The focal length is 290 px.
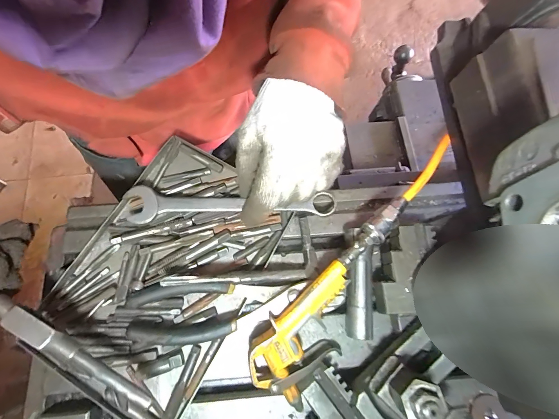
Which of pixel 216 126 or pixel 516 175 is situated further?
pixel 216 126

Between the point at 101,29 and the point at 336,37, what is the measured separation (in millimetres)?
187

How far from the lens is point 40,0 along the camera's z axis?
0.149 m

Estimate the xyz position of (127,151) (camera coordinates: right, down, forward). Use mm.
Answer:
(-203, -77, 371)

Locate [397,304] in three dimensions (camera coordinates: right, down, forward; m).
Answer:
(0.105, 0.084, 0.270)

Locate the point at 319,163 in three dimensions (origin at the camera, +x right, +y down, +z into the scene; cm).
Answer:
(3.5, -4.1, 25.9)

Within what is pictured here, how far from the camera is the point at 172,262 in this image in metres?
0.286

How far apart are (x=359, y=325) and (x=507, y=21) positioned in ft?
1.016

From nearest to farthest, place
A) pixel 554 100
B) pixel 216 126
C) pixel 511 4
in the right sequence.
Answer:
pixel 554 100
pixel 511 4
pixel 216 126

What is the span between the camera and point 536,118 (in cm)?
21.7

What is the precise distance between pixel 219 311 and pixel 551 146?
279 mm

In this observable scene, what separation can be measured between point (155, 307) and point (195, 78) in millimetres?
244

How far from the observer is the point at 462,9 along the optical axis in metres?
1.609

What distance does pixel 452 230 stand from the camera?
1.036 feet

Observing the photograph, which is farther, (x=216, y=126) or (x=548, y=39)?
(x=216, y=126)

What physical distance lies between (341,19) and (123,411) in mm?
392

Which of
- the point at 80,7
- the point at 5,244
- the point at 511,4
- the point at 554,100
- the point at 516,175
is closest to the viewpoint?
the point at 80,7

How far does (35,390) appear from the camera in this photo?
0.260 meters

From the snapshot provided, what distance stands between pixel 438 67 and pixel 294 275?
0.922 feet

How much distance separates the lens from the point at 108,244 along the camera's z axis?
0.975 feet

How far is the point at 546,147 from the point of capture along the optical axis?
0.170m

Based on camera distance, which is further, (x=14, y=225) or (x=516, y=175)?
(x=14, y=225)

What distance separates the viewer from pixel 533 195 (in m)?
0.175
